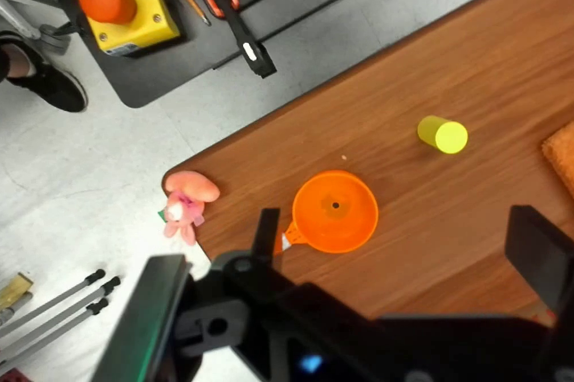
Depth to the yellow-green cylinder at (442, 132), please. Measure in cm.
About 39.3 centimeters.
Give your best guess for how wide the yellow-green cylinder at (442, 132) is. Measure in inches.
About 1.1 inches.
